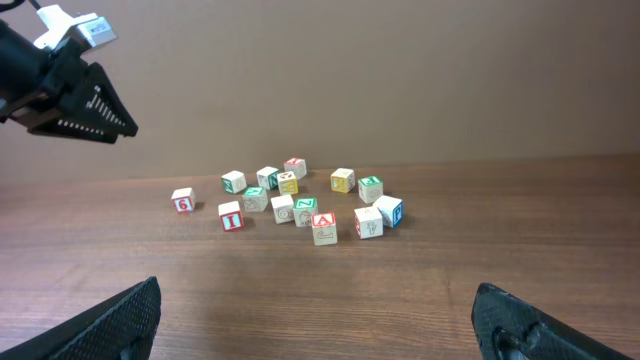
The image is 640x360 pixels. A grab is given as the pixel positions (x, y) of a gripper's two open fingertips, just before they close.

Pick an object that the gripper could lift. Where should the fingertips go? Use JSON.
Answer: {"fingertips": [[351, 218], [406, 229]]}

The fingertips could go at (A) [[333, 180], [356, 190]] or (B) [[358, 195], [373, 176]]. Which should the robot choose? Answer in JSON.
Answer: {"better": "A", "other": "misses"}

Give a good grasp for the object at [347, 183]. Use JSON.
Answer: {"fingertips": [[326, 186], [360, 183]]}

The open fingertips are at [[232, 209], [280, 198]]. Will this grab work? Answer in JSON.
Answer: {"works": true}

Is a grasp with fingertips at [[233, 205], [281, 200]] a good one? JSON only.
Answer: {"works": true}

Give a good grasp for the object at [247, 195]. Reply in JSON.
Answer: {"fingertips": [[239, 208], [274, 200]]}

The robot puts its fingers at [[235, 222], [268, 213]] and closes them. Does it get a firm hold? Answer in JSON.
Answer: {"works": false, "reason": "finger_hits_object"}

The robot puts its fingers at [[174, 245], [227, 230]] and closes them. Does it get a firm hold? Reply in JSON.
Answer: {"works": false, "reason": "finger_hits_object"}

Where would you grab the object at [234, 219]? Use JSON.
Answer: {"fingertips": [[215, 226], [249, 216]]}

